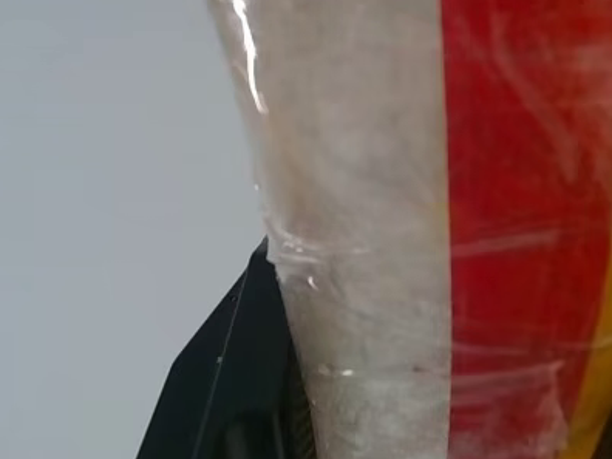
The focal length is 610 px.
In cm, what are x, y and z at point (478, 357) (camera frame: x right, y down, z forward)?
(1.8, 1.3, 6.3)

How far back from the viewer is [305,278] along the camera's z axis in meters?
0.07

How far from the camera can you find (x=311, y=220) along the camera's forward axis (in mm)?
65

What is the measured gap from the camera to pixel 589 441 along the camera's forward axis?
6.9 centimetres

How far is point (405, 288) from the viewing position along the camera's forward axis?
6.2 cm

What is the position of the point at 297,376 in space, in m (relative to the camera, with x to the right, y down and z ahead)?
(-0.001, 0.016, 0.069)

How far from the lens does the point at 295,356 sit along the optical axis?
7.0cm

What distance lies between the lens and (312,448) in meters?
0.07

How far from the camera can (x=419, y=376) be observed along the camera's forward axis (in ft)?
0.22

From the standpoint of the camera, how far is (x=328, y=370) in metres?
0.07

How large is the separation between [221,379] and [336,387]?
0.01 m

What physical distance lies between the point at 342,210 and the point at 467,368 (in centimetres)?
2.1

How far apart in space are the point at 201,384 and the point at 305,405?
0.01 m

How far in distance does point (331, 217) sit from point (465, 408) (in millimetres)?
26

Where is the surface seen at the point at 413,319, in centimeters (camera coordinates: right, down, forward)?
(1.1, 0.9, 6.3)

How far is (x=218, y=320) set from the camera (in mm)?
71

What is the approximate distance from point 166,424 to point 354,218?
27 mm
